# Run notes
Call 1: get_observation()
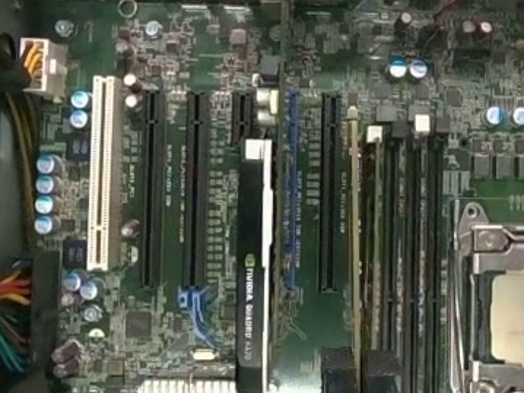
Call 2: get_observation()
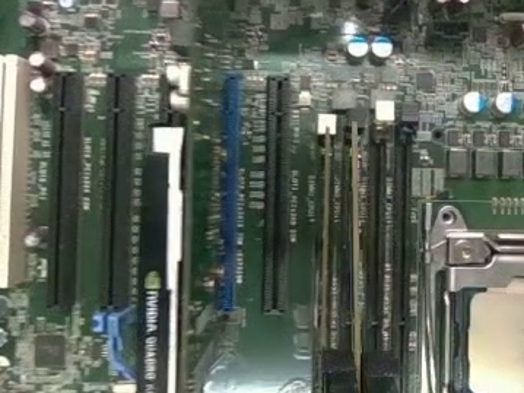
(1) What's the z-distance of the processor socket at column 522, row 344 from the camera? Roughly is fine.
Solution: 215mm
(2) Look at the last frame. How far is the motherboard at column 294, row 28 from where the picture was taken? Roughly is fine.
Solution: 225mm
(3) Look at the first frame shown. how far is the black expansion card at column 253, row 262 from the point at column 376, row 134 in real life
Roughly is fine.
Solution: 84mm
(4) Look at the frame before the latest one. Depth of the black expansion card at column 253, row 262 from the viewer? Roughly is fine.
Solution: 202mm
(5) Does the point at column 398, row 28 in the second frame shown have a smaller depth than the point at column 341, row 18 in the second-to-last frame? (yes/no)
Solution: Yes
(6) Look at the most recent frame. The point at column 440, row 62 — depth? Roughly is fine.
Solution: 221mm
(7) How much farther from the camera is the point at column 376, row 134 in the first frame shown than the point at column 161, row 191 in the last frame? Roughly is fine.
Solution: 86mm
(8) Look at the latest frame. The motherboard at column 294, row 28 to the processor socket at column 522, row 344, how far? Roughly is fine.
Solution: 150mm
